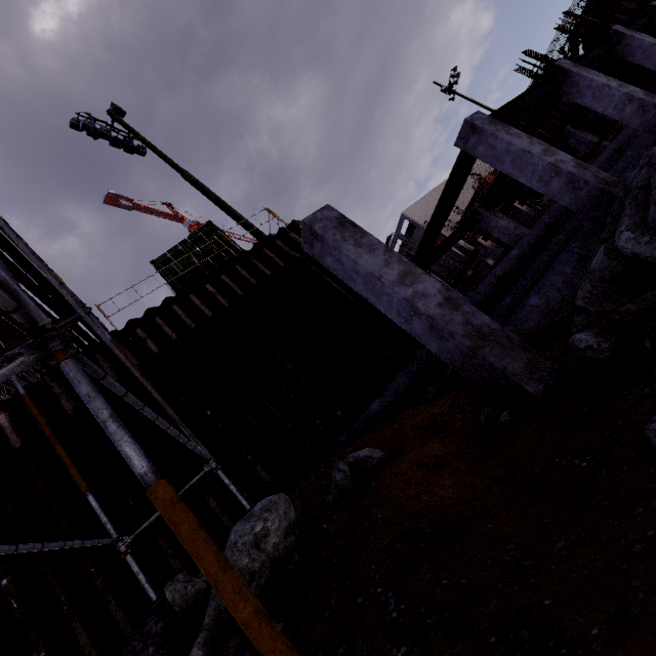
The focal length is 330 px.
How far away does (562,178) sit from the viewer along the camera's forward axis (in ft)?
21.9

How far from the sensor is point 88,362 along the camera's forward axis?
7.02ft

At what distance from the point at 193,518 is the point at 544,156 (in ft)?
28.0

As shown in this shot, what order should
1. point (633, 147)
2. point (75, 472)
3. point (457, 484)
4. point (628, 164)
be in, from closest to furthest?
point (457, 484) < point (75, 472) < point (628, 164) < point (633, 147)

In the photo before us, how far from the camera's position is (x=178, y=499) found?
1437mm

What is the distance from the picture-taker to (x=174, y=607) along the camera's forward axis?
370 centimetres

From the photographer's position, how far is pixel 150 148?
13.6m

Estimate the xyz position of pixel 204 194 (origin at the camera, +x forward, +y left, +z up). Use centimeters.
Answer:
(1244, 468, 507)

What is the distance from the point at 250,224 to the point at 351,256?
310 inches

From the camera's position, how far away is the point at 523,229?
13219 mm

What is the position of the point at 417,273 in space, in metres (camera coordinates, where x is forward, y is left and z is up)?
(4.79, -1.31, 0.80)

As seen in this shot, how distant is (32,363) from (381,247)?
14.1 feet

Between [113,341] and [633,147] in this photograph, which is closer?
[113,341]

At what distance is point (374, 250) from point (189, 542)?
4337 mm

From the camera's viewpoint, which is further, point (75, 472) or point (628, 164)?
point (628, 164)

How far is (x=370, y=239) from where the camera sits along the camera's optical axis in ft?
16.6

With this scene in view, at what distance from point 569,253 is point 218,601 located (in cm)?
890

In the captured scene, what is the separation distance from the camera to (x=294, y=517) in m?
3.45

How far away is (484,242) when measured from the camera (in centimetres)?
1997

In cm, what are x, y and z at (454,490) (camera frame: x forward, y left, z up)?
(330, -127, -163)

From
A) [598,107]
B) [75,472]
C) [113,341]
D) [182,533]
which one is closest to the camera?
[182,533]

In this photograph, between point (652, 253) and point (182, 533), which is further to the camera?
point (652, 253)

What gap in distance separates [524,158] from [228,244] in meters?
8.56
